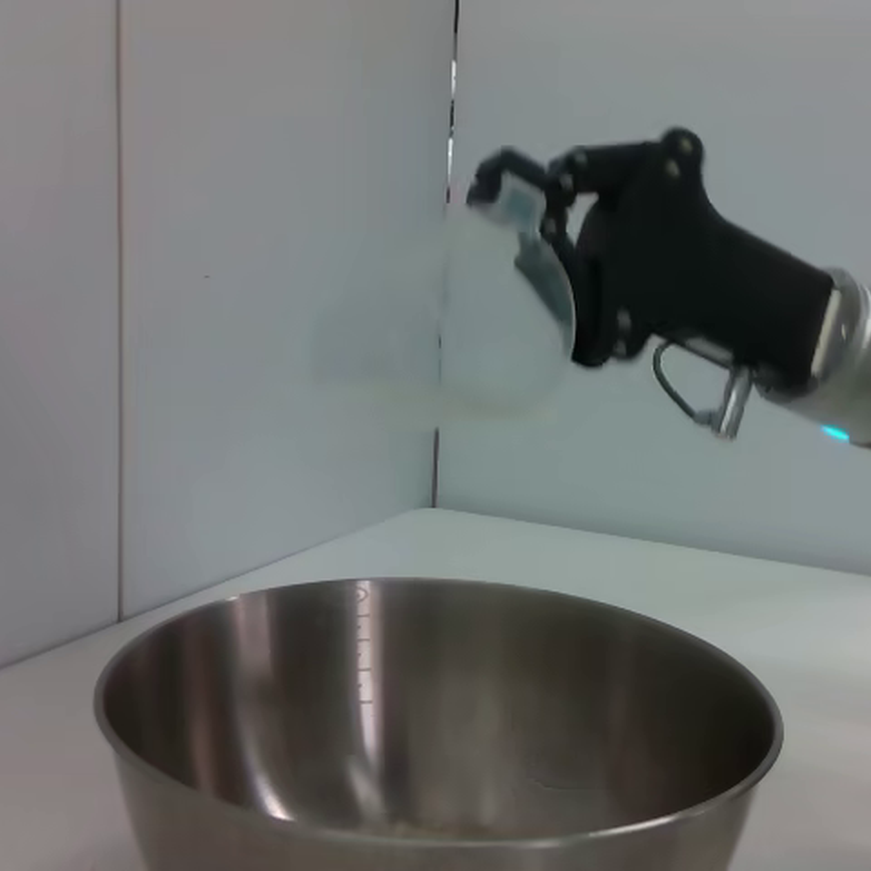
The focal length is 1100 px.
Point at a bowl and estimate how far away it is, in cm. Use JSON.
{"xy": [434, 728], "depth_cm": 47.1}
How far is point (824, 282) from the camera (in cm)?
45.5
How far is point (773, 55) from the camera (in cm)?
88.4
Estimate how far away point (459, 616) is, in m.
0.48
